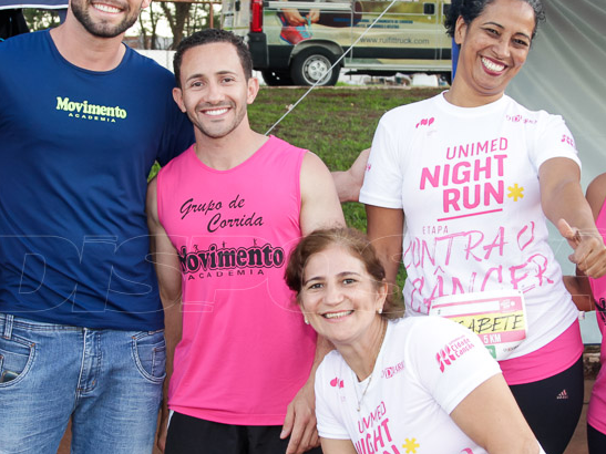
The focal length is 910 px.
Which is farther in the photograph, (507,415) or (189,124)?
(189,124)

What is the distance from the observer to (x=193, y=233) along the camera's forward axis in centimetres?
230

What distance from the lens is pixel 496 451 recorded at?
1850mm

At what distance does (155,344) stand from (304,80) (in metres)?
10.8

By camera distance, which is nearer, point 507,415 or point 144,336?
point 507,415

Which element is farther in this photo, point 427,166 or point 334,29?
point 334,29

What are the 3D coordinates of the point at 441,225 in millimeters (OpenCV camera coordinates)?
(345, -4, 2291)

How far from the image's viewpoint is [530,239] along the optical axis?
2295mm

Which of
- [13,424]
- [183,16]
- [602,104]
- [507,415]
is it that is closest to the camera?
[507,415]

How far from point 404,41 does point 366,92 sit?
44.0 inches

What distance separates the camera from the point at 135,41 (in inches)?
897

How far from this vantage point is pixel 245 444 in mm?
2339

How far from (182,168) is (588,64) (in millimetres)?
3154

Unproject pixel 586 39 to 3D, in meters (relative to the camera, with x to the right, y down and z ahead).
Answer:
(1.48, -0.98, 4.81)

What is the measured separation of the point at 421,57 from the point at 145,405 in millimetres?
11568

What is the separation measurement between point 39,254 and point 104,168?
0.89 feet

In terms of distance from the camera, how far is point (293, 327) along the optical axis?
2.32 meters

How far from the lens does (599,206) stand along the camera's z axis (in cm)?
248

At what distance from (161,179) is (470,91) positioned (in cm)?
84

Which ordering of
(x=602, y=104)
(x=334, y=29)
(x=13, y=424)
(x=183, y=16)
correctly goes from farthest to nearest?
1. (x=183, y=16)
2. (x=334, y=29)
3. (x=602, y=104)
4. (x=13, y=424)

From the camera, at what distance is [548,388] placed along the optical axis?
7.46ft

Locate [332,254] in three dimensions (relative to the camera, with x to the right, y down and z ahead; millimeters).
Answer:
(67, 61, 2058)

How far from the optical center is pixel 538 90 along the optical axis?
15.7 ft
